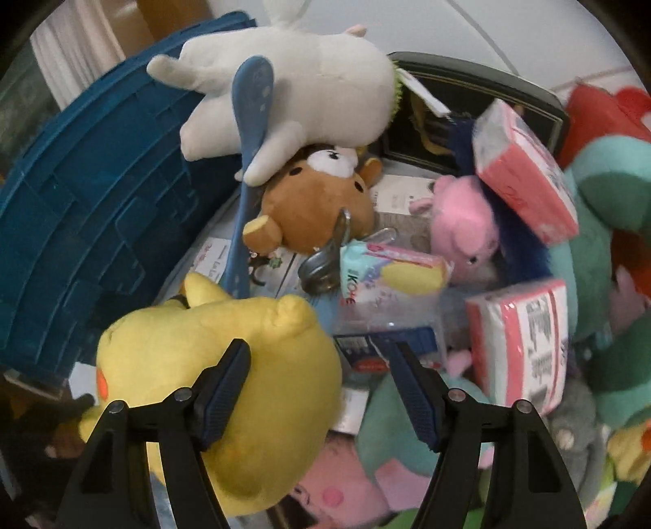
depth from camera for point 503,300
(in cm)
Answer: 13.2cm
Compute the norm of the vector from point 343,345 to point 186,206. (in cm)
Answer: 25.9cm
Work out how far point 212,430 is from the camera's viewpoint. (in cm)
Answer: 6.3cm
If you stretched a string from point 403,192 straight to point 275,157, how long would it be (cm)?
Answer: 16.9cm
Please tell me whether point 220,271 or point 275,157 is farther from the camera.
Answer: point 220,271
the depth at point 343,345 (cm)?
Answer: 18.7cm
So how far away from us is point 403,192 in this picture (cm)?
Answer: 29.5cm
